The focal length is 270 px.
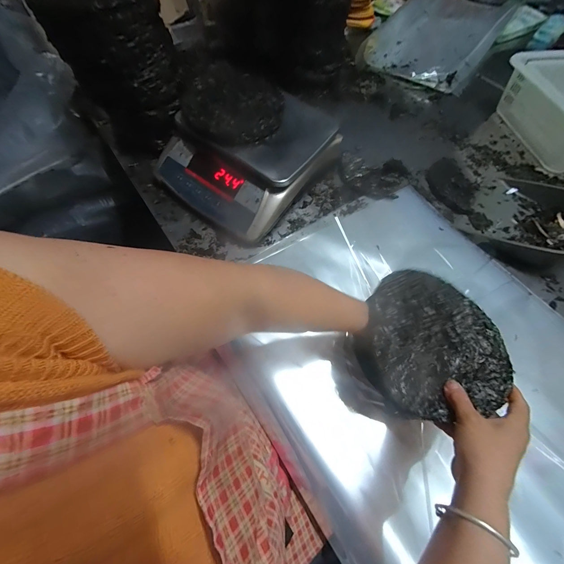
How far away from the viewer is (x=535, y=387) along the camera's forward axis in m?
0.43

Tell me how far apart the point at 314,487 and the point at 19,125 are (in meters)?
1.00

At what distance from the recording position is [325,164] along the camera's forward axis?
0.59 metres

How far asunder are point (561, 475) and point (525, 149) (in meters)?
0.73

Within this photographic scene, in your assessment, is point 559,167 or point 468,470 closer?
point 468,470

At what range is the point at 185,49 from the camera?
82.6cm

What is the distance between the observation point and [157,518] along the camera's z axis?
14.6cm

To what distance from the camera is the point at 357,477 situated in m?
0.49

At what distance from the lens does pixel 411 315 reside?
14.10 inches

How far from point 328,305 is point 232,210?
31.0 centimetres

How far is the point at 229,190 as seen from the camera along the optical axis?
53.5 cm

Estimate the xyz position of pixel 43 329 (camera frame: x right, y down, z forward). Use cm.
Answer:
(-10.9, 2.2, 12.3)

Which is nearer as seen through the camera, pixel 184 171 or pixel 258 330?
pixel 258 330

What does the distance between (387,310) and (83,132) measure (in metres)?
0.93

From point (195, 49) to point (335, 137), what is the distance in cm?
62.1

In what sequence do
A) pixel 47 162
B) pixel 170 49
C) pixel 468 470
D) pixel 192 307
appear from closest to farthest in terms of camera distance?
pixel 192 307 → pixel 468 470 → pixel 170 49 → pixel 47 162

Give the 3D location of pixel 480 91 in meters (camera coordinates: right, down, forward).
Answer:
(0.593, -0.571, 0.809)

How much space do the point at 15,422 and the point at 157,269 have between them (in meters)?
0.13

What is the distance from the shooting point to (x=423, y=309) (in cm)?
37.3

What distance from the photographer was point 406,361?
33.7 cm

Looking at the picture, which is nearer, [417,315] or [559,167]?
[417,315]

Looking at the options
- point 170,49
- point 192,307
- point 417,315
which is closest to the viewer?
point 192,307

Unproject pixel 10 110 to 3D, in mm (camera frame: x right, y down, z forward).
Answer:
(-663, -419, 660)
